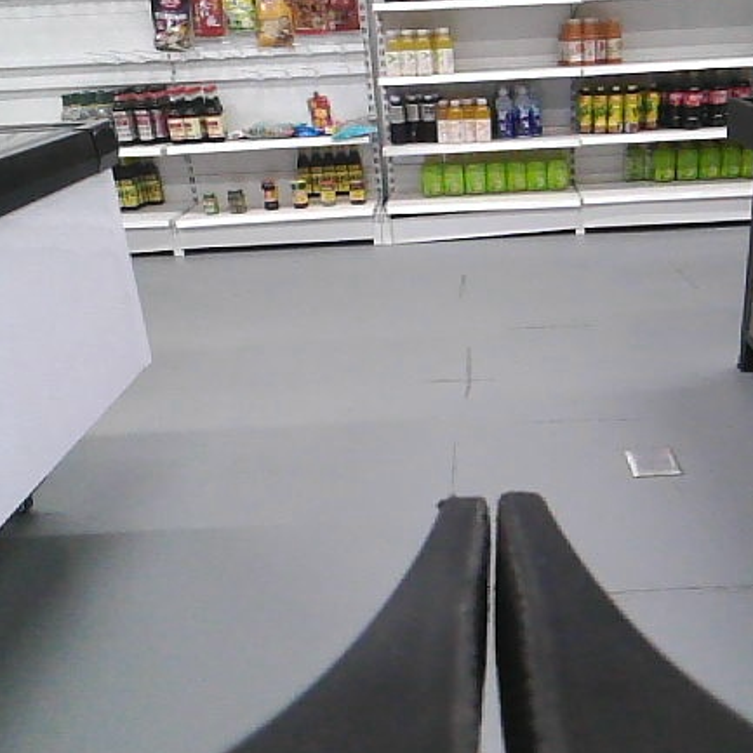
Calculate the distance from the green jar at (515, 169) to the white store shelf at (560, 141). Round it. 0.27 meters
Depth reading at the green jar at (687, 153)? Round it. 4.10 meters
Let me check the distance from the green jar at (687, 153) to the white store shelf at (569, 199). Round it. 0.62 meters
